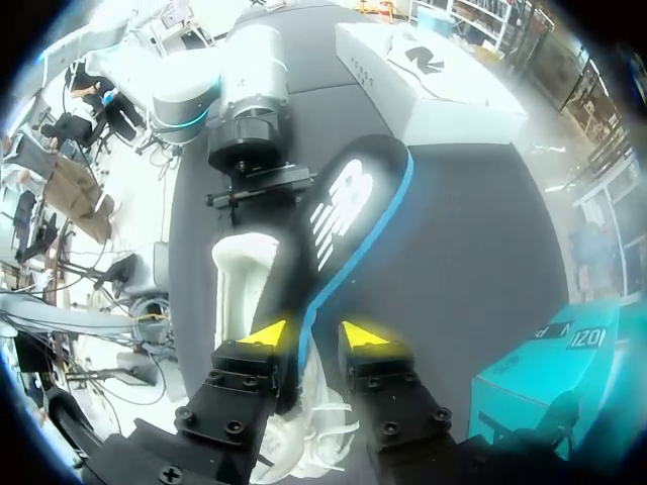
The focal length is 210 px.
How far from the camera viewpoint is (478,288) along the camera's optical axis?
8.59 inches

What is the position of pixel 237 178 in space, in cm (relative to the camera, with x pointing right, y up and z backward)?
(-9.2, 7.7, -22.6)

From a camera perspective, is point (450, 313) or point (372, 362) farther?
point (450, 313)

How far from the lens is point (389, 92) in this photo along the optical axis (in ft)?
0.796

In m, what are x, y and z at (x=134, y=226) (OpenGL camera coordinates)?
(-1.457, 0.145, -1.246)

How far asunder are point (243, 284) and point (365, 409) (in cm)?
15.5

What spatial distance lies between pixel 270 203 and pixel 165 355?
3.149 feet

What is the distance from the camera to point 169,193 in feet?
4.194

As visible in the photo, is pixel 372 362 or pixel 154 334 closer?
pixel 372 362

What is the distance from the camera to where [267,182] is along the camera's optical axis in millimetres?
221

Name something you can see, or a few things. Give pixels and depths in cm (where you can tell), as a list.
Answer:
- shoe (242,293): 18.6 cm
- insole (345,211)

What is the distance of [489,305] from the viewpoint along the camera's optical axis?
0.209 meters

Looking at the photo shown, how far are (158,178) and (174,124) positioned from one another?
1591mm

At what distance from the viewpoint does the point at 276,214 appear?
0.896 feet

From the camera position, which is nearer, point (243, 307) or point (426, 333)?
point (243, 307)

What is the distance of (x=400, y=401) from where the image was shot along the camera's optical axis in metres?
0.056

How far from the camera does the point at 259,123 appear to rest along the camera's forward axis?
16.5 centimetres

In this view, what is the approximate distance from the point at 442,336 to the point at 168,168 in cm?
193.0
